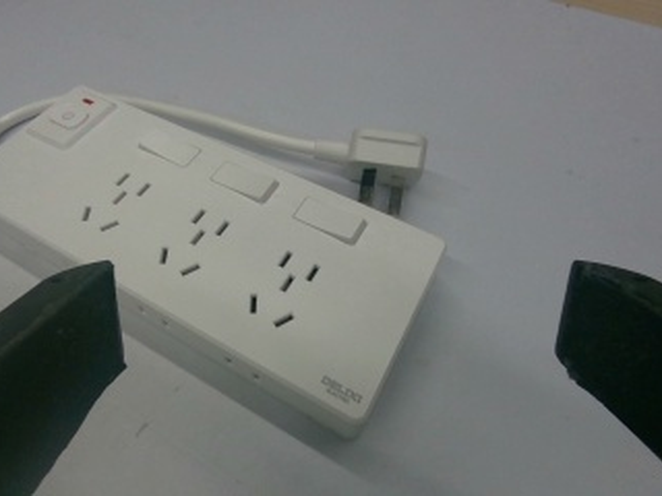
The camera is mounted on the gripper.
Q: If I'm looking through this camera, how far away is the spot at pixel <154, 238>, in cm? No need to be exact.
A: roughly 18 cm
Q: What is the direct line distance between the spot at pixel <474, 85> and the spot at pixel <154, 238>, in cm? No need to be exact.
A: roughly 22 cm
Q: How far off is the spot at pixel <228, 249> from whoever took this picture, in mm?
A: roughly 185 mm
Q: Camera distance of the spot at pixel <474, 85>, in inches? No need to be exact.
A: roughly 12 in
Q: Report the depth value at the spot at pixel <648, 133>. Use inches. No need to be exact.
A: roughly 11 in
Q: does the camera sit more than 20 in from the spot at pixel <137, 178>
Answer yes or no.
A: no
